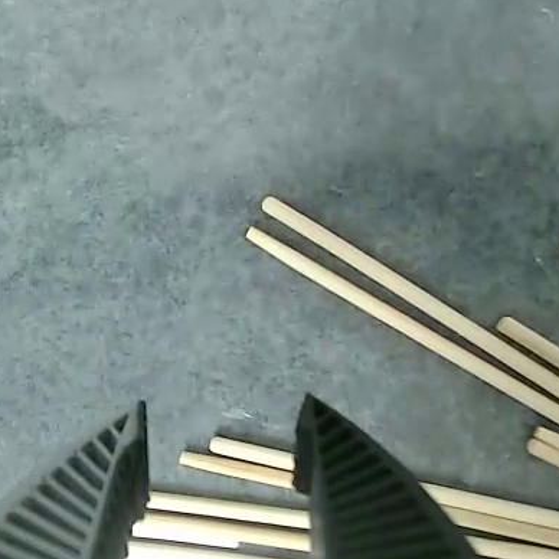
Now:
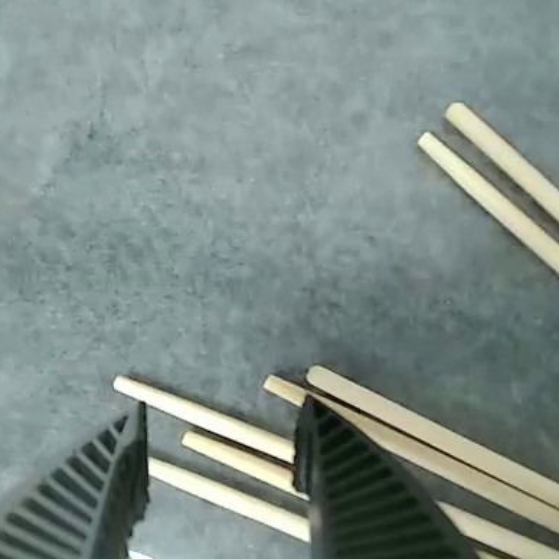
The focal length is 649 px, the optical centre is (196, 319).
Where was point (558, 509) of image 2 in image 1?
hidden
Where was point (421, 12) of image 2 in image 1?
[225, 120]
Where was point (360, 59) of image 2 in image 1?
[187, 172]
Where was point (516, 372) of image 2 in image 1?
[367, 400]
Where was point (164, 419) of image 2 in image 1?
hidden
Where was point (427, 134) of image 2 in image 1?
[251, 228]
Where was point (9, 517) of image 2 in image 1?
on the gripper
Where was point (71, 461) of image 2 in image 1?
on the gripper
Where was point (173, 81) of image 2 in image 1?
[40, 224]
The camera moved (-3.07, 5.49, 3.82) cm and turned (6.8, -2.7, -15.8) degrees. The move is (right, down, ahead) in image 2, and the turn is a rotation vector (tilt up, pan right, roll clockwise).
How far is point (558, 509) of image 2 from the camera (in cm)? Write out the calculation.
Match in image 1: hidden, so can't triangulate
Depth by eye ≈ 16.7 cm
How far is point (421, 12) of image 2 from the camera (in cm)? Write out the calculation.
Match in image 1: (225, 120)
Lens distortion: small
Without the rotation = (225, 120) rotated by (-6.8, 2.7, 15.8) degrees = (296, 219)
Disparity in y = 219 - 12 = 207 px
Pixels from centre = 219 - 319 = -100 px
Depth = (focal length · move down - pixels from centre · move ahead) / disparity = (649 · 5.49 - (-100) · 3.82) / 207 = (3563.01 - (-382)) / 207 = 3945.01 / 207 = 19.1 cm
